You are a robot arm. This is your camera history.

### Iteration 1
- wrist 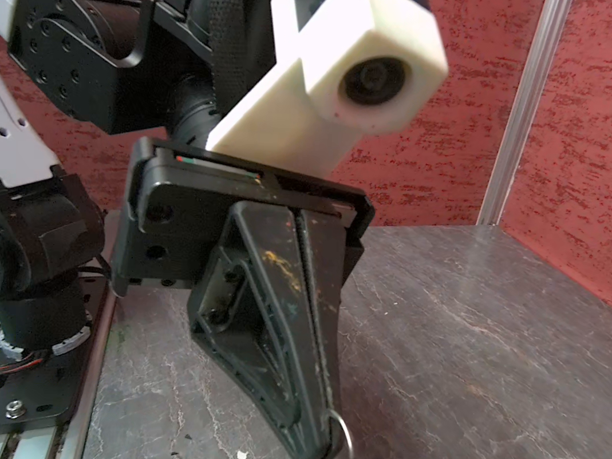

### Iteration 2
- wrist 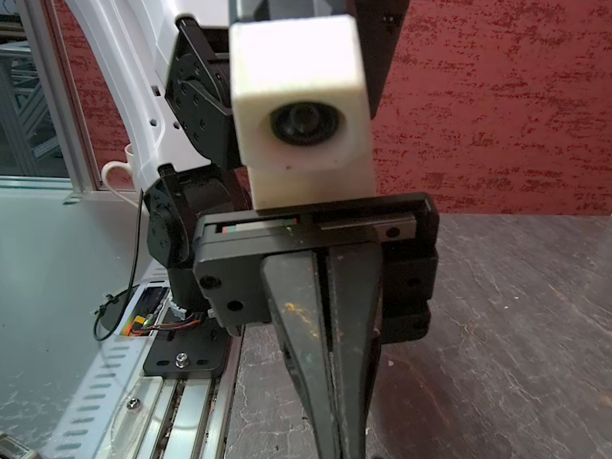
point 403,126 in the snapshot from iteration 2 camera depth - 67 centimetres
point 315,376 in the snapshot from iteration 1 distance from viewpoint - 12 centimetres
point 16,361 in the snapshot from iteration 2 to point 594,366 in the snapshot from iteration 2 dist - 57 centimetres
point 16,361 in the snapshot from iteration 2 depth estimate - 38 centimetres
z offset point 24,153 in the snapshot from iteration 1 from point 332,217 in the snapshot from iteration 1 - 18 centimetres
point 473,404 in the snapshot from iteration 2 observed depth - 33 centimetres
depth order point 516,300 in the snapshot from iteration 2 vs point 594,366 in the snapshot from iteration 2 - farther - point 516,300 in the snapshot from iteration 2
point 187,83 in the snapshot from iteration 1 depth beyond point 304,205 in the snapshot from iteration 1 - 8 centimetres
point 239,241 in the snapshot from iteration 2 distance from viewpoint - 15 centimetres
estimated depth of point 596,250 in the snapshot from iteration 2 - 57 centimetres
